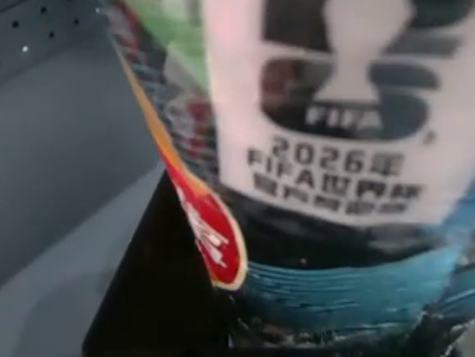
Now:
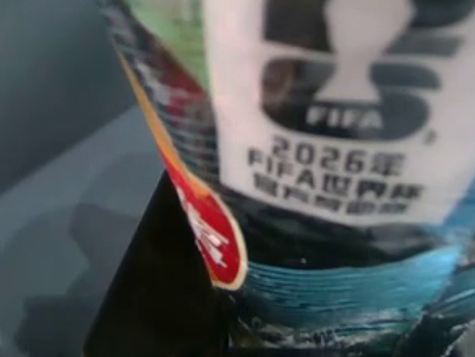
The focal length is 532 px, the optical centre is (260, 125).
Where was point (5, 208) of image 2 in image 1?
[32, 278]
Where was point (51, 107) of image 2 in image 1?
[70, 179]
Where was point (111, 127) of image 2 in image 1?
[126, 194]
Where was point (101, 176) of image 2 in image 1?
[119, 241]
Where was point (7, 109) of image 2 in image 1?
[30, 183]
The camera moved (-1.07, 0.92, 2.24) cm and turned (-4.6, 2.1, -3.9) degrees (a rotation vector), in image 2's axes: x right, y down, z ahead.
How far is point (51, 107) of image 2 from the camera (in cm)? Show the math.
Match in image 1: (70, 179)
Lens distortion: small
Corrected for the turn = (70, 179) rotated by (4.6, -2.1, 3.9) degrees = (47, 123)
Parallax in y = 123 - 107 = 16 px
Pixels from centre = 123 - 125 = -2 px
Depth = (focal length × move down - pixels from centre × move ahead) / parallax = (532 × 0.92 - (-2) × 2.24) / 16 = (489.44 - (-4.48)) / 16 = 493.92 / 16 = 30.9 cm
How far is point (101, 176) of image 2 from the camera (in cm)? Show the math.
Match in image 1: (119, 241)
Lens distortion: small
Corrected for the turn = (119, 241) rotated by (4.6, -2.1, 3.9) degrees = (94, 188)
Parallax in y = 188 - 176 = 12 px
Pixels from centre = 188 - 125 = 63 px
Depth = (focal length × move down - pixels from centre × move ahead) / parallax = (532 × 0.92 - 63 × 2.24) / 12 = (489.44 - 141.12) / 12 = 348.32 / 12 = 29.0 cm
